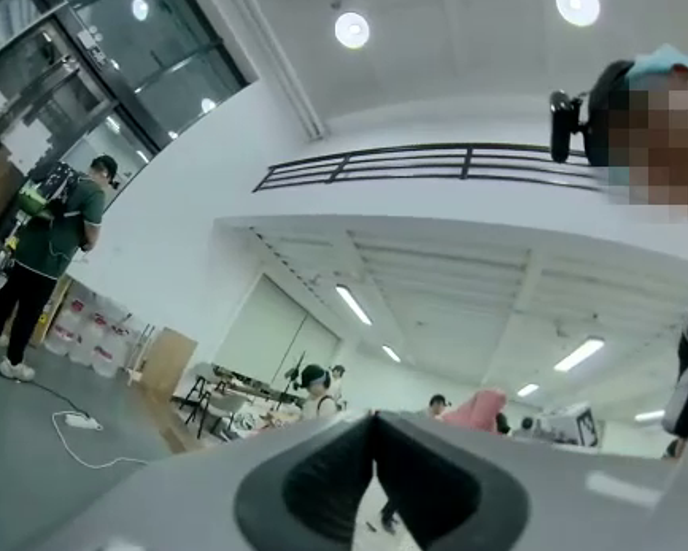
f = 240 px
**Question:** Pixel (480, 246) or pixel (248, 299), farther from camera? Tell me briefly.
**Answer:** Of pixel (480, 246) and pixel (248, 299), the more remote from the camera is pixel (248, 299).

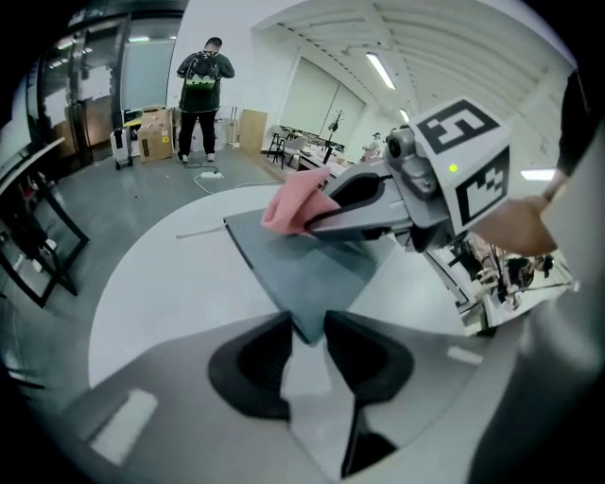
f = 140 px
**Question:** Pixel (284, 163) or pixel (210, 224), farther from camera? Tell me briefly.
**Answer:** Of pixel (284, 163) and pixel (210, 224), the more remote from the camera is pixel (284, 163).

